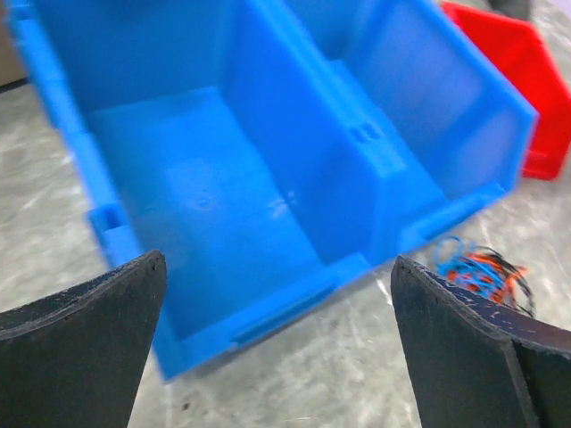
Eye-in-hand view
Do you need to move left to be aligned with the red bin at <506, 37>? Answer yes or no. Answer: No.
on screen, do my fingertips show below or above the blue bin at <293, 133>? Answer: Below.
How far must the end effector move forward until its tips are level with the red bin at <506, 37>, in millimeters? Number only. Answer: 353
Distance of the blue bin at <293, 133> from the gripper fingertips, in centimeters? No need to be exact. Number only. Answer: 15
